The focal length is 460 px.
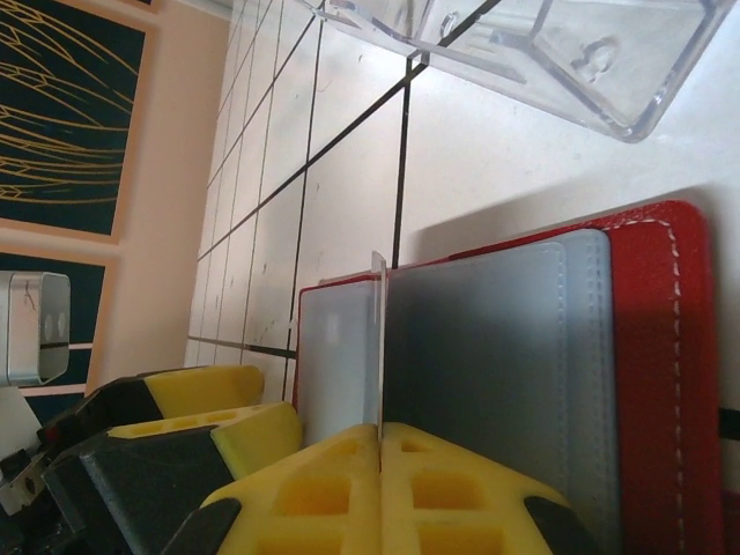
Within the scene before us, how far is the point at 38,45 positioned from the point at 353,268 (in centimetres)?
68.4

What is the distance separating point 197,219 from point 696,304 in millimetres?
674

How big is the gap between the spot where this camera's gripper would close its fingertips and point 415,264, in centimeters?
5.9

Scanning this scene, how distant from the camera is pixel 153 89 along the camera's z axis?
662 mm

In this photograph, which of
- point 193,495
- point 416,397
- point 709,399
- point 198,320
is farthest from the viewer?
point 198,320

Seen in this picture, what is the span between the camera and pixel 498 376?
0.302 feet

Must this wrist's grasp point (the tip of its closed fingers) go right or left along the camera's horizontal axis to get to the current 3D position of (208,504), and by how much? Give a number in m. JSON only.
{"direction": "left", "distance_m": 0.025}

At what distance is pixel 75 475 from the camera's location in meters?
0.131

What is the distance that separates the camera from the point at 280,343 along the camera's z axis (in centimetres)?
24.4

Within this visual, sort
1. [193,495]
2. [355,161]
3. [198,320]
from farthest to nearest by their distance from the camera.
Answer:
[198,320]
[355,161]
[193,495]

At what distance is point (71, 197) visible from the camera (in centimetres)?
60.3

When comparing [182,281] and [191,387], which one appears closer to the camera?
[191,387]

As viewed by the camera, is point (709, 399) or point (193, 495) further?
point (193, 495)

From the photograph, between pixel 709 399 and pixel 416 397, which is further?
pixel 416 397

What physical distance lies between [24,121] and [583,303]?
2.415 ft

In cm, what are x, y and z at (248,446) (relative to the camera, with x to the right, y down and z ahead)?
(-4.0, 5.4, 14.9)

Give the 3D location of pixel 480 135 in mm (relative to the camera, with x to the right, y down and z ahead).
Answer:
(29, -38, 119)

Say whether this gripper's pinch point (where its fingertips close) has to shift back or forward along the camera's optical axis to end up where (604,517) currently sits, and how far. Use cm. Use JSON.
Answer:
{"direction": "back", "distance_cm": 2.3}

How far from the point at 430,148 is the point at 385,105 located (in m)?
0.042

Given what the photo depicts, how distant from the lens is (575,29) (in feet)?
0.313

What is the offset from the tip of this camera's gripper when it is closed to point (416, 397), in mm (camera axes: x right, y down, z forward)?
(10, -5, 23)

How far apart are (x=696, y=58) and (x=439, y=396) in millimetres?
80

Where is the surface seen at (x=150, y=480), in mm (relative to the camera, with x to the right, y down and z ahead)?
(-65, 59, 135)

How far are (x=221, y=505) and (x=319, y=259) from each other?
15.3 centimetres

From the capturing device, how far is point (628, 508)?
6.8 cm

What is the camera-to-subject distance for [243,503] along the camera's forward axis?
6.3 cm

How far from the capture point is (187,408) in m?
0.249
